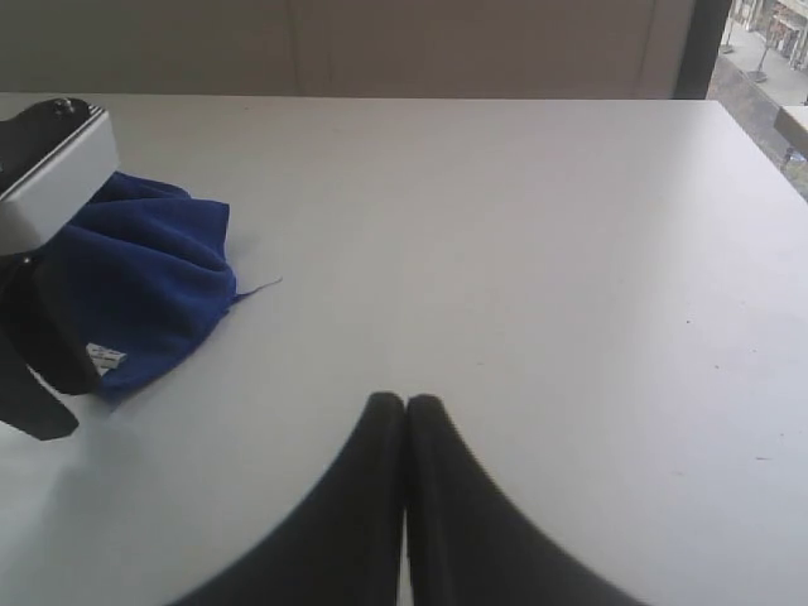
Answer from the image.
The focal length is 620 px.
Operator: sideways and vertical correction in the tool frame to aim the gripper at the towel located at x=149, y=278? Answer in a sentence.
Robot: Aligning the claw with the towel located at x=149, y=278 in the gripper frame takes 14.3 cm to the left and 5.6 cm down.
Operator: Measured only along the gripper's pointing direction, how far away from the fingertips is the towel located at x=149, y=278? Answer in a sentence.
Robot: Along the gripper's pointing direction, the towel lies ahead of the fingertips by 23.9 cm.
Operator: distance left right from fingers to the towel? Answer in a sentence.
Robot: The side-to-side move that centers the gripper on the towel is 14.3 cm to the left.
